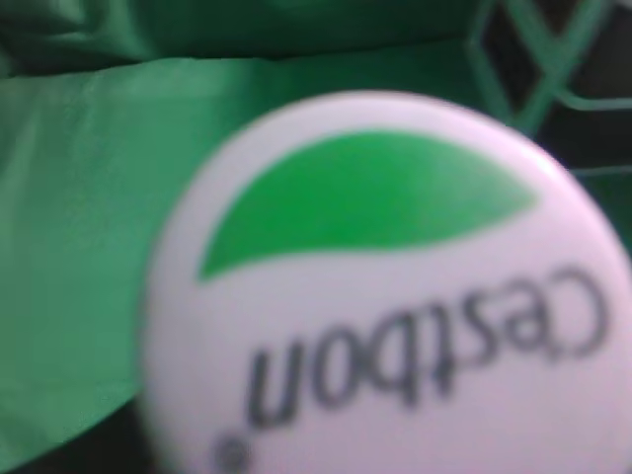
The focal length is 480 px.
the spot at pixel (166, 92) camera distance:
57.4 centimetres
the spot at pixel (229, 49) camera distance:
59.5 centimetres
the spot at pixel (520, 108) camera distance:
48.6 centimetres
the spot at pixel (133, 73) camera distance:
59.0 centimetres
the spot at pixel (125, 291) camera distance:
42.5 centimetres
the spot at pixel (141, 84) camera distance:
58.1 centimetres
